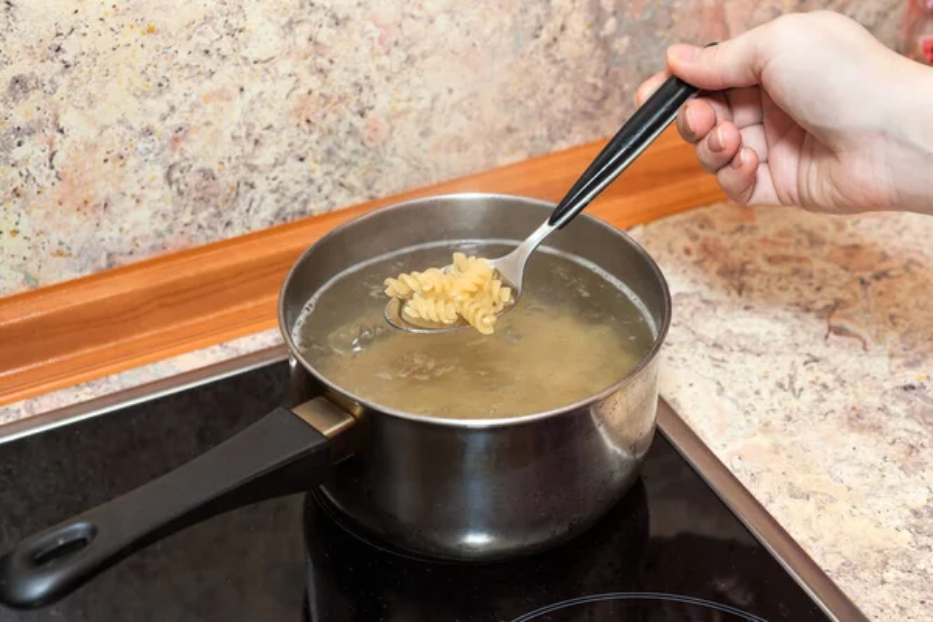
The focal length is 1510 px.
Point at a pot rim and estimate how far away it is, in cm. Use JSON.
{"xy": [479, 420], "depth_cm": 64.4}
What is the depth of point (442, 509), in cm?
67.1
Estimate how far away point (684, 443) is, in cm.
77.5
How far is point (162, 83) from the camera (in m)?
0.805
